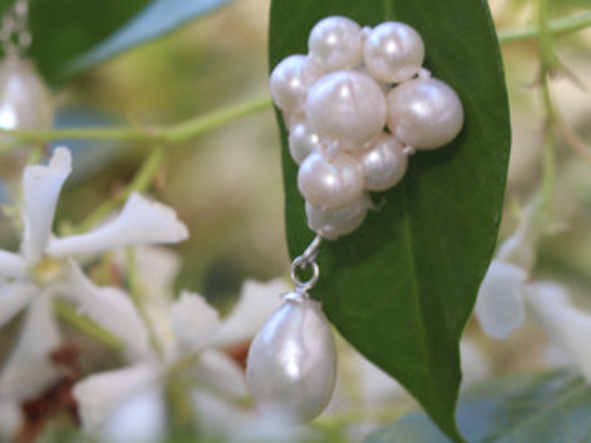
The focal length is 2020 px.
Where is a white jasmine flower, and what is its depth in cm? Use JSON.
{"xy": [44, 268], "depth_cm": 19.3}
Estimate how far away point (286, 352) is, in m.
0.172
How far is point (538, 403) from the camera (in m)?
0.190
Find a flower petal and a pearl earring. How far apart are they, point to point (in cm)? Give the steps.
Flower petal: at (125, 231), depth: about 18.4 cm
Pearl earring: at (339, 178), depth: about 16.9 cm
Gap across the image: about 1.9 cm
Depth gap = 18.4 - 16.9 = 1.5 cm
Total distance = sqrt(gap across the image^2 + depth gap^2) = sqrt(1.9^2 + 1.5^2) = 2.4 cm
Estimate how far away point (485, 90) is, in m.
0.172
